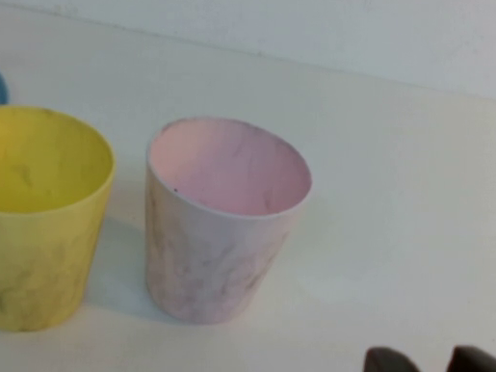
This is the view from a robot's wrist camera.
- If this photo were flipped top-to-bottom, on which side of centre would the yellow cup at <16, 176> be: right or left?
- Left.
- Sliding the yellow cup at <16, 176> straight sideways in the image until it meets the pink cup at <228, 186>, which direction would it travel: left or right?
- Right.
